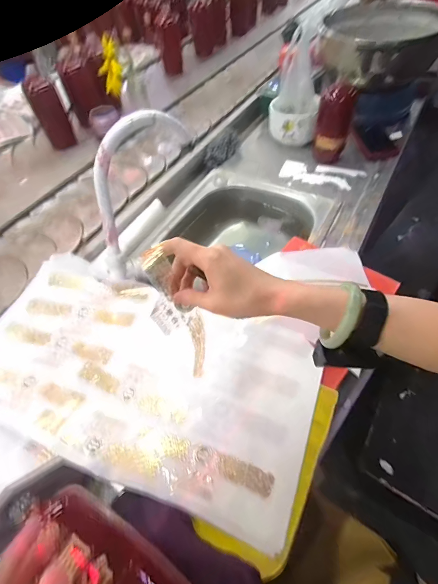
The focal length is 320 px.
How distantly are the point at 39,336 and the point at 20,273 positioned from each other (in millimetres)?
177

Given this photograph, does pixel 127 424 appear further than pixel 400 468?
No

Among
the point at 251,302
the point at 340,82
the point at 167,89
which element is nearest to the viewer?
the point at 251,302

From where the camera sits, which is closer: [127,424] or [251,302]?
[251,302]

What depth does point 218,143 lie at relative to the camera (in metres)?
0.865

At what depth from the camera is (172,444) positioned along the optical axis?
0.439 metres

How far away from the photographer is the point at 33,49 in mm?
1188

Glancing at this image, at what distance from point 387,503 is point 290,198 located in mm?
830

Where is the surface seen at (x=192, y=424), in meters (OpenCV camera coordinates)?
(-0.037, 0.189, 0.456)

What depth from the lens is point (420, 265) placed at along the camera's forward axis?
171.4 centimetres

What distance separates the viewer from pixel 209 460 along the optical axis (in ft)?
1.391

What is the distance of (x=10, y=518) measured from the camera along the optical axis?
310 millimetres

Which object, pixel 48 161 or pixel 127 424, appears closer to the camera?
pixel 127 424

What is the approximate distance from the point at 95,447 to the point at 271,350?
0.288m

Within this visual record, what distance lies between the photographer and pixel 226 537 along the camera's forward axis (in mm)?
365

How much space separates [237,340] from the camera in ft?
1.718

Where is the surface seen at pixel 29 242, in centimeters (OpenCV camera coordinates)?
(-41.2, -10.7, 69.8)

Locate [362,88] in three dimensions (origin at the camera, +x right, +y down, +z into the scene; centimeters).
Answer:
(40.7, -57.5, 90.7)

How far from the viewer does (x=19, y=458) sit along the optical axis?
0.453 meters

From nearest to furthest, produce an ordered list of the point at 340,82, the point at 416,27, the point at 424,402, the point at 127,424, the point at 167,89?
the point at 127,424, the point at 340,82, the point at 424,402, the point at 416,27, the point at 167,89

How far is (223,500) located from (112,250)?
411mm

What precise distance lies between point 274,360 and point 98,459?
0.281 m

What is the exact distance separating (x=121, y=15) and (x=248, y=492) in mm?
1852
